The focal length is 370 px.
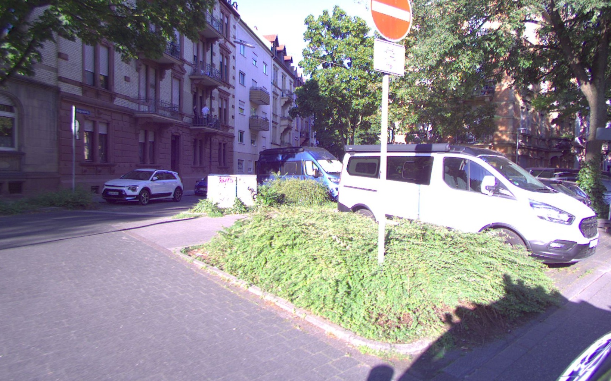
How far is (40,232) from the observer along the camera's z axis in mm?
7241

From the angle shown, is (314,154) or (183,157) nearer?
(314,154)

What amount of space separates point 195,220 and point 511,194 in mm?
7087

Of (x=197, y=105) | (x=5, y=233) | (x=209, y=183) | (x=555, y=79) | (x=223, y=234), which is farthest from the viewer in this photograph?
(x=197, y=105)

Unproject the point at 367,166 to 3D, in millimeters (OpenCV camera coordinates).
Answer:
(1360, -520, 8271)

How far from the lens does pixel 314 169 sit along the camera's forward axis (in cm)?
1632

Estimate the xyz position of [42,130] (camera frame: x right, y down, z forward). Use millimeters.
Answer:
(-11181, -2471, 15130)

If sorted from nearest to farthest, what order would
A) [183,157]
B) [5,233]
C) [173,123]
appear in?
[5,233]
[173,123]
[183,157]

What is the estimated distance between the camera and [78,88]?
16.7 metres

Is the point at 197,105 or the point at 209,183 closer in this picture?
the point at 209,183

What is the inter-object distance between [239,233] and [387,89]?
3.42 m

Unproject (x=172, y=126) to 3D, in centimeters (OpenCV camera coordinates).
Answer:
(-911, -418, 2477)

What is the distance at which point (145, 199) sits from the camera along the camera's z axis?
613 inches

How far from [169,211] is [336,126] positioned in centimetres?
1798

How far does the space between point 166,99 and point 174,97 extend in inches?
56.4

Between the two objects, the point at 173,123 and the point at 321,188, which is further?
the point at 173,123

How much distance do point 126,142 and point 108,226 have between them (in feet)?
44.5

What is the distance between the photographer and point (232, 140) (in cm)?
3459

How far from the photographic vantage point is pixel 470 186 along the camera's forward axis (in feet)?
22.2

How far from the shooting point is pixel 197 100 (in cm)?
2823

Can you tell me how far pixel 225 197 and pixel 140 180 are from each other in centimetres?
610

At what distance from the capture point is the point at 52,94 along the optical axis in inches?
610

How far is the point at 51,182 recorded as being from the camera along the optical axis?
15583 millimetres
